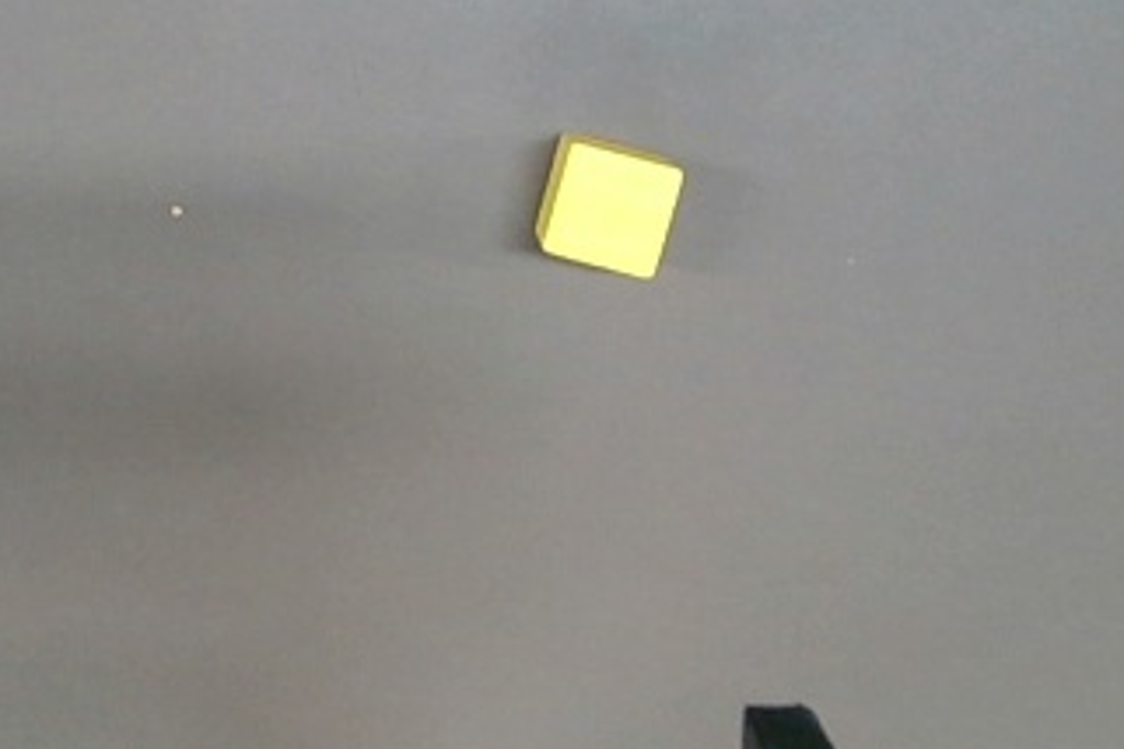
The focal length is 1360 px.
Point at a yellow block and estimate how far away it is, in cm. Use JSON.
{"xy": [611, 201], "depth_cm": 58.2}
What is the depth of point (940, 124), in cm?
62.0
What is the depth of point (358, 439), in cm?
64.7
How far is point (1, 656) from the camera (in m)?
0.667
